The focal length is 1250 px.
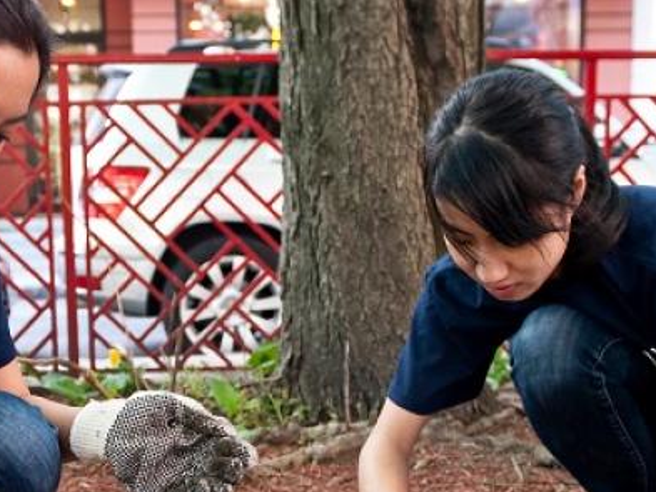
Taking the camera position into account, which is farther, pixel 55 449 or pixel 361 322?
pixel 361 322

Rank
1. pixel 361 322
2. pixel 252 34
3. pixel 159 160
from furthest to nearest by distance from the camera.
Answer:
pixel 252 34 > pixel 159 160 > pixel 361 322

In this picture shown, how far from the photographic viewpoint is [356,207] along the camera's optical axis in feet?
10.5

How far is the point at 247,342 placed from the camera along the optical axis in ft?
16.4

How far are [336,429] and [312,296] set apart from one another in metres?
0.35

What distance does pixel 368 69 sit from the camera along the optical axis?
3166 millimetres

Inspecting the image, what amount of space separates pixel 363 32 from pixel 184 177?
1930mm

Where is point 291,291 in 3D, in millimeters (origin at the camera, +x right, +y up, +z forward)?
(-100, -120, 3337)

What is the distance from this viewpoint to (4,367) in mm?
2040

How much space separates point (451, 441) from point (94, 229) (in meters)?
2.06

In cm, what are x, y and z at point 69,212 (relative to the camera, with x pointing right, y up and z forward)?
(-96, 12, 460)

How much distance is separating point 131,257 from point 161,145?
0.48 metres

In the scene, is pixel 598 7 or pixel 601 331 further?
pixel 598 7

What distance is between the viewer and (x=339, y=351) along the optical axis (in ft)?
10.7

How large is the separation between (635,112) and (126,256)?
6.71 ft

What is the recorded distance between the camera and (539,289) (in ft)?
6.43

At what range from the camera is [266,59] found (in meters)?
4.54

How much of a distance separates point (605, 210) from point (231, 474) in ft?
2.34

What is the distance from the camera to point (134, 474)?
191 cm

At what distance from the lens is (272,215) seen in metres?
5.06

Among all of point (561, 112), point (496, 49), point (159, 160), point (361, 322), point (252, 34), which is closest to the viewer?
point (561, 112)

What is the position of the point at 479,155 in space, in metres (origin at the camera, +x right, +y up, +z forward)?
(0.20, 0.12, 1.66)

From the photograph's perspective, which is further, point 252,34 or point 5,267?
point 252,34
